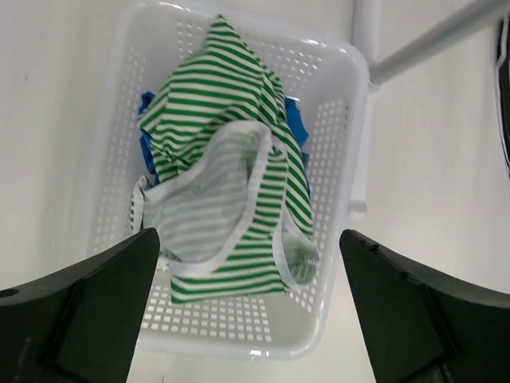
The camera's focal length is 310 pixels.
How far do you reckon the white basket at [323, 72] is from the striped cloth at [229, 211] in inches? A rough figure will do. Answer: 8 in
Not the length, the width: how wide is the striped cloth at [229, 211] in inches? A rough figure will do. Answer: 6 in
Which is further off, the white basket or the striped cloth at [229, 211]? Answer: The white basket
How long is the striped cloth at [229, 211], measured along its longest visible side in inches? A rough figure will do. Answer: 9 in
